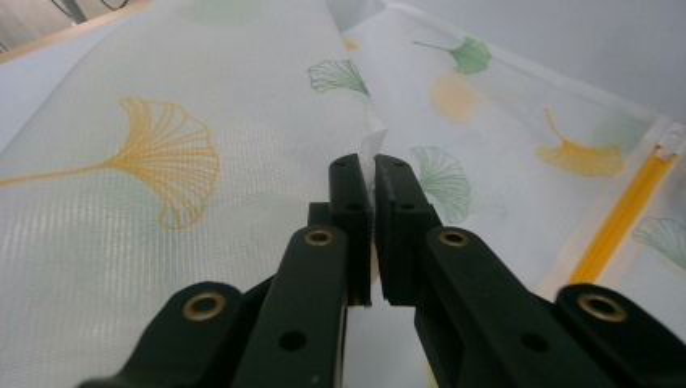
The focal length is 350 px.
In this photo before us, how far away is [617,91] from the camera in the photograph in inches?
9.89

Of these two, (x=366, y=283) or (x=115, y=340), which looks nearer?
(x=366, y=283)

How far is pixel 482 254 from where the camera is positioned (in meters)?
0.072

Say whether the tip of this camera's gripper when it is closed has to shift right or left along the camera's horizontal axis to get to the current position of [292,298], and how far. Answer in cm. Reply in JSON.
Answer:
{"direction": "left", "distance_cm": 1.9}

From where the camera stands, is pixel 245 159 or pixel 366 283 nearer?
pixel 366 283

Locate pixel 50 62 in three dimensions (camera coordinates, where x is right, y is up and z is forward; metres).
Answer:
(-0.241, 0.109, 0.287)

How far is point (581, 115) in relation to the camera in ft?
0.774

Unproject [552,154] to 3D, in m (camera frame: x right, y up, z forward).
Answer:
(0.129, 0.025, 0.215)

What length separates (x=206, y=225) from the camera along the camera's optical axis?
0.181 meters

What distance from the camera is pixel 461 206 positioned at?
0.195 metres

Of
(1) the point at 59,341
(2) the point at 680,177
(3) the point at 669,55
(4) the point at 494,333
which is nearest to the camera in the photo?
(4) the point at 494,333

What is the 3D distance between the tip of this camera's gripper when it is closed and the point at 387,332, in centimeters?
7.6

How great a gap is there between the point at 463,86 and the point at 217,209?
19.0 cm

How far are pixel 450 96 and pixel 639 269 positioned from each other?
150 millimetres

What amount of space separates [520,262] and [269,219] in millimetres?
129

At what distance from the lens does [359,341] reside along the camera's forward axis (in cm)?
15.5

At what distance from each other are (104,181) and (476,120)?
0.746ft

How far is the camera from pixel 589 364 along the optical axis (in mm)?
47

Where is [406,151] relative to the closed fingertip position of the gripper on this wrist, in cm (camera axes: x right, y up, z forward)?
(3.0, 2.9, 10.8)

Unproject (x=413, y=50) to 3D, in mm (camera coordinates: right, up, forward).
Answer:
(57, 116, 283)

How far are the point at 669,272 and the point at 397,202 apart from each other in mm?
174

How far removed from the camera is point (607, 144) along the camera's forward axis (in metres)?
0.220

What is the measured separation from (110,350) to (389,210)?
5.48 inches

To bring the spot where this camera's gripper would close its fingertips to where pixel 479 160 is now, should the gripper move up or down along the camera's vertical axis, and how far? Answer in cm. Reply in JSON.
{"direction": "up", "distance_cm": 2.2}

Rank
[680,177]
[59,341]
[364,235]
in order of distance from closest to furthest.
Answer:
1. [364,235]
2. [59,341]
3. [680,177]

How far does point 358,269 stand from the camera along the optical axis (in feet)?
0.293

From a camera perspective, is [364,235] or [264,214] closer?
[364,235]
